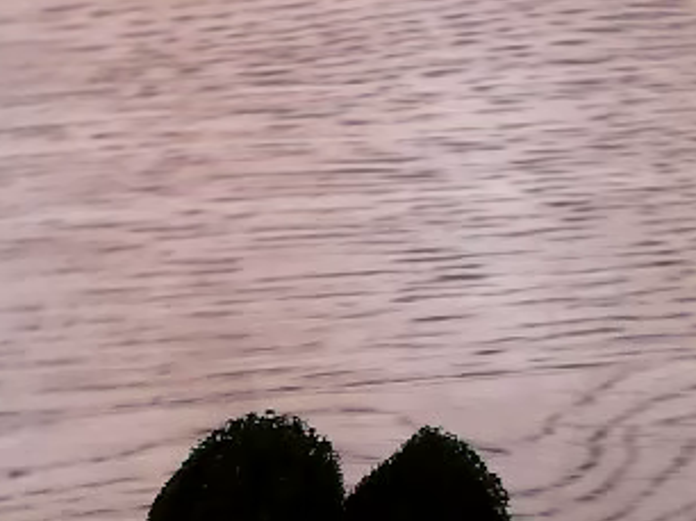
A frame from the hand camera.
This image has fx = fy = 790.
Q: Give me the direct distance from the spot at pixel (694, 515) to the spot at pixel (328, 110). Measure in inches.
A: Estimated: 3.7 in.
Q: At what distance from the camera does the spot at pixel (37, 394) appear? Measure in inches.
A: Approximately 5.1 in.
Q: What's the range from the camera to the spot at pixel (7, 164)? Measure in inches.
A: It's roughly 5.4 in from the lens.
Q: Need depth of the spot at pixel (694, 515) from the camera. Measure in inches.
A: 5.6 in or so.
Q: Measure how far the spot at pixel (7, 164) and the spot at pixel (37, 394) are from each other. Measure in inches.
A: Roughly 1.6 in in a straight line.
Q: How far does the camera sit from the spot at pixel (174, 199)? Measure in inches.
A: Approximately 5.5 in.
